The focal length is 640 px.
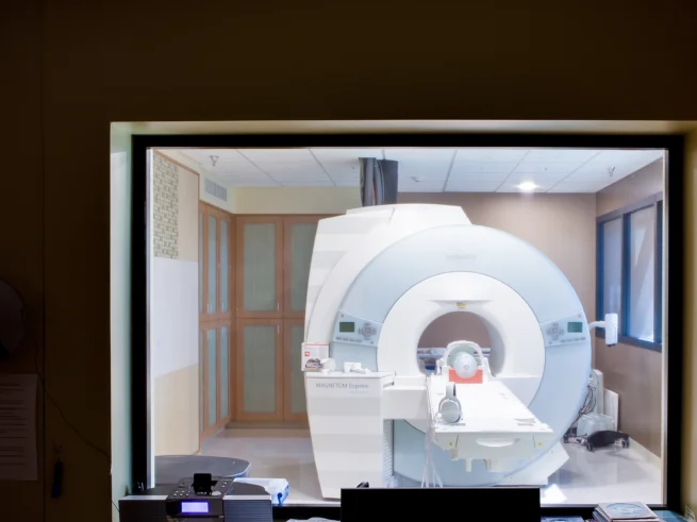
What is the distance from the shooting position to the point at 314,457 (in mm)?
2177

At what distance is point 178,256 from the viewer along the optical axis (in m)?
2.11

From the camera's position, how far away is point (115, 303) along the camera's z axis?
71.3 inches

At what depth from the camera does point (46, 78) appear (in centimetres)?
182

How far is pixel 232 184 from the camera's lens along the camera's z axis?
2148 mm

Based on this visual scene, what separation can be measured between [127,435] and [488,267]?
1.24m

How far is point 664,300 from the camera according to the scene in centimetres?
176

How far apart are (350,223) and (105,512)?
114 cm

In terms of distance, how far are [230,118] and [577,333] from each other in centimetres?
130

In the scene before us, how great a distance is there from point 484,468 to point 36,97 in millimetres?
1752

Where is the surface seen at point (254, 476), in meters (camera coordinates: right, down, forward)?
(-0.30, 0.70, 2.10)

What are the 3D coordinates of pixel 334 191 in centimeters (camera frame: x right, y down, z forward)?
(-4, -23, 214)

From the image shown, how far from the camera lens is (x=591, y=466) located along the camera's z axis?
194 centimetres

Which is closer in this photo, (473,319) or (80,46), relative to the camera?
(80,46)

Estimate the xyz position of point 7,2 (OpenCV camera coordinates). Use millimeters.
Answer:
(-889, -677, 1829)

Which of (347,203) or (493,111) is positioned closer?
(493,111)

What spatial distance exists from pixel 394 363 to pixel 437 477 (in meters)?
0.42

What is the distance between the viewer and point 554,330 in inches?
84.1

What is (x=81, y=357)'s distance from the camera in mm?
1789

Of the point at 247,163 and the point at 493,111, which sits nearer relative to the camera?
the point at 493,111

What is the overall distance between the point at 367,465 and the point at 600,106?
4.43 ft
